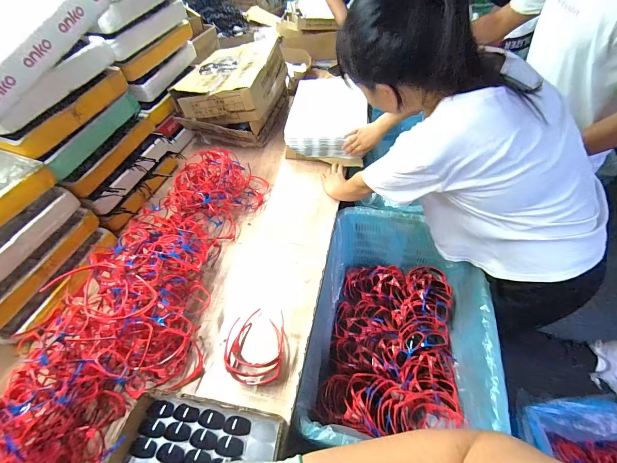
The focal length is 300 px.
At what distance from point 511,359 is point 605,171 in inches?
54.00

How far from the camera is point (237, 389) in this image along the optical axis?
2.252 ft

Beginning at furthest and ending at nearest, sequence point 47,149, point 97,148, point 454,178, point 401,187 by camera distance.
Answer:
point 97,148 > point 47,149 > point 401,187 > point 454,178

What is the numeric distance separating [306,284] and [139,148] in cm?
75.1

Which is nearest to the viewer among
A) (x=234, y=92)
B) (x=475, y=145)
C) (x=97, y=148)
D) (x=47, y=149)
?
(x=475, y=145)

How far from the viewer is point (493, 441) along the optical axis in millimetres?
301

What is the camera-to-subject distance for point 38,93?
28.63 inches

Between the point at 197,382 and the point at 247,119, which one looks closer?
the point at 197,382

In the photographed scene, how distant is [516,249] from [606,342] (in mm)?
477

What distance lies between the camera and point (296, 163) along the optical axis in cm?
113.9

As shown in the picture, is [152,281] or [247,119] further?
[247,119]

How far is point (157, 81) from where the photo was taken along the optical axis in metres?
1.09

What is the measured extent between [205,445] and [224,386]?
11.4 centimetres

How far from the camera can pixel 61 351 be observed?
59.9 centimetres

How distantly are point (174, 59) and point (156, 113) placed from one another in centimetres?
25.6

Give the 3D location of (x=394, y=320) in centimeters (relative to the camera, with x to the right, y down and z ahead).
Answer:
(29.7, 30.4, 104.0)

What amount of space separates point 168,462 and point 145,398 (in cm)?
13.1

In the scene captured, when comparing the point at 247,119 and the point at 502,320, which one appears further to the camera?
the point at 247,119

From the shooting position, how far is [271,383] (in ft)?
2.24

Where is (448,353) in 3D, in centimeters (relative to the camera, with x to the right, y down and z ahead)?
(42.7, 37.2, 92.2)

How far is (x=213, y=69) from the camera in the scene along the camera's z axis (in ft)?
3.89

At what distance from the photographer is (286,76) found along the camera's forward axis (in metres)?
1.38

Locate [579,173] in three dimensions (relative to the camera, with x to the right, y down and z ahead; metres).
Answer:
(0.487, -0.104, 0.543)
